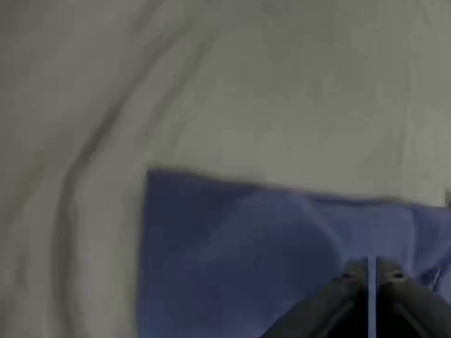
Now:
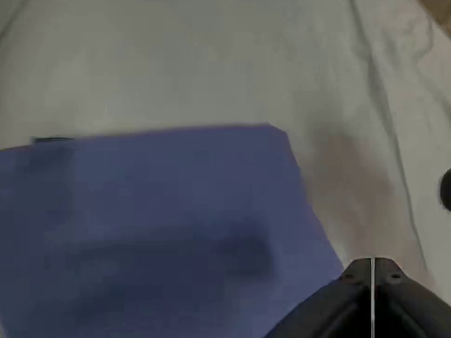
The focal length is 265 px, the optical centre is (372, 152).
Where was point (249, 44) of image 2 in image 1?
[435, 120]
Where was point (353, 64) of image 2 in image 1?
out of view
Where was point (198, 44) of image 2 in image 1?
[404, 112]
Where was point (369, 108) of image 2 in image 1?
out of view
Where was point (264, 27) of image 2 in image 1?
[441, 105]
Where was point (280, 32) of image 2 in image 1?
out of view
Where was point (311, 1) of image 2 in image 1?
out of view
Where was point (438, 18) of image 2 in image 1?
out of view
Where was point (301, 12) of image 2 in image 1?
out of view
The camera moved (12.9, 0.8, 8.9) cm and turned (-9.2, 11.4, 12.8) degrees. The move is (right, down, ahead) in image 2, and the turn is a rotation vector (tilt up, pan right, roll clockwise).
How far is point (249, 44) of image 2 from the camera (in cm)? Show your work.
Match in image 1: (435, 120)
Lens distortion: too large to triangulate
Estimated depth ≈ 24.7 cm
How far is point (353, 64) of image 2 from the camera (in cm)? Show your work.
Match in image 1: out of view, so can't triangulate
Estimated depth ≈ 34.1 cm
